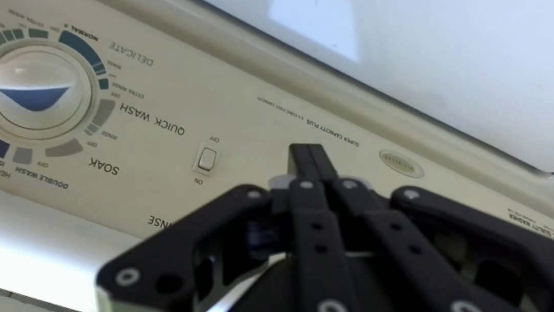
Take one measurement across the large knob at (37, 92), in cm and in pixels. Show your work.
Actual size ≈ 6.2 cm
Opposite edges: (26, 47), (49, 137)
Size in pixels = √((49 - 26)² + (137 - 47)²) = 93 px
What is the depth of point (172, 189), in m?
0.261
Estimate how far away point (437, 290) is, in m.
0.074
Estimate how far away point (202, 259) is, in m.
0.097
